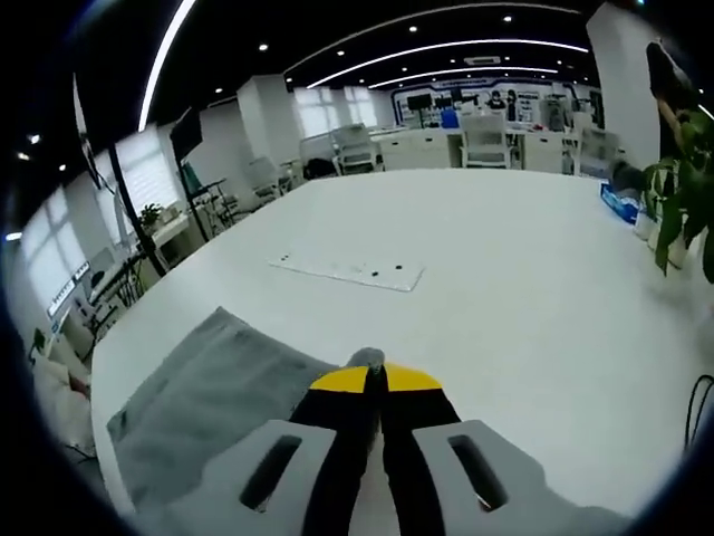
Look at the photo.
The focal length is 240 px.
distant one of the table at column 502, row 279, the white strip at column 348, row 269: white strip
sensor-to-towel at column 212, row 391 distance (centimeters): 20.0
farther from camera (the spot at column 541, row 276 vs the spot at column 365, row 102): spot at column 365, row 102
the spot at column 367, row 170 z distance from camera (centimeters): 271.8
viewer distance to the spot at column 412, row 306 (centimeters): 26.2
camera range to the spot at column 377, row 144 (centimeters): 259.2
larger camera distance the spot at column 354, row 132 or the spot at column 395, row 314: spot at column 354, row 132
